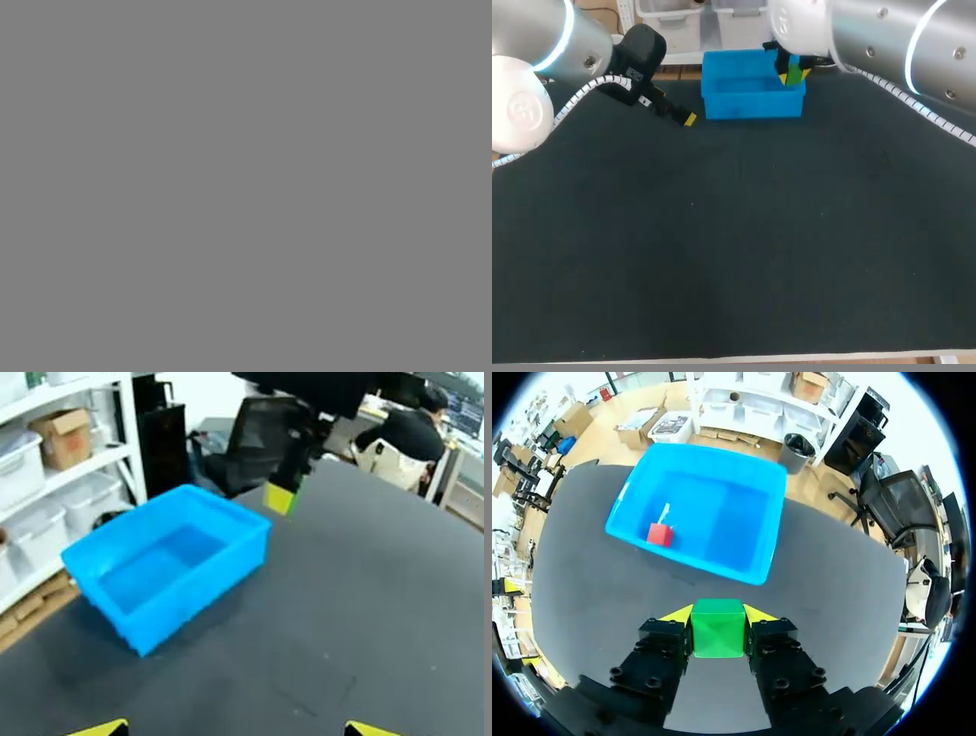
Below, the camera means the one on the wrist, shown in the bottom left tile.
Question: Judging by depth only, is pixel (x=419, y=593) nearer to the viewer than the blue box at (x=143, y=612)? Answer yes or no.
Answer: No

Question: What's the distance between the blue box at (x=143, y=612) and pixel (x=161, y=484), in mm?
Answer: 1631 millimeters

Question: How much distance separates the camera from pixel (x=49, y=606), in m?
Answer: 1.270 meters

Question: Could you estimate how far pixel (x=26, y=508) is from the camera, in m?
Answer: 1.212 meters

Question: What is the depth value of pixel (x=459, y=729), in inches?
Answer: 9.0 inches

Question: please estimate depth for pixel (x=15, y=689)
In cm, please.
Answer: 24.8 centimeters

